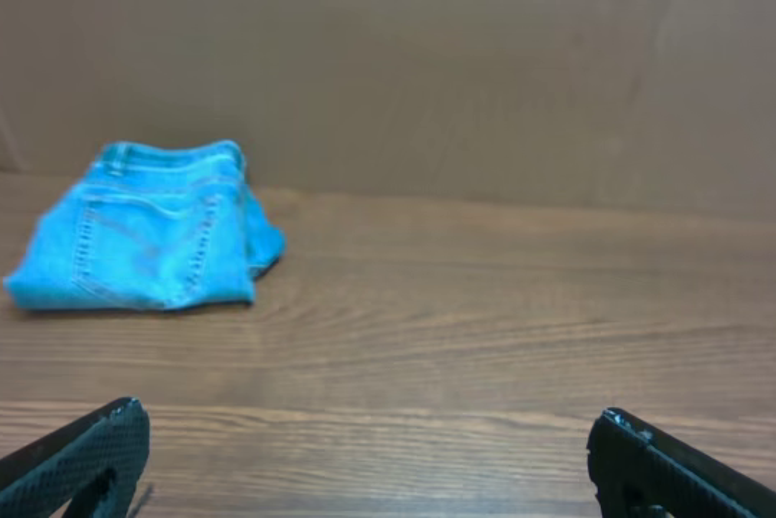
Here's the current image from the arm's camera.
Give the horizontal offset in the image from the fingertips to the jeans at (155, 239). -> left by 21.6 cm
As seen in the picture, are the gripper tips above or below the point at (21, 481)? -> above
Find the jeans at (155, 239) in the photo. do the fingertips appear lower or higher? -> lower
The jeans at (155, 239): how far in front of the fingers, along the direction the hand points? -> 35.5 cm
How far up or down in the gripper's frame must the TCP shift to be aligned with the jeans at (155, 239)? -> down by 11.4 cm
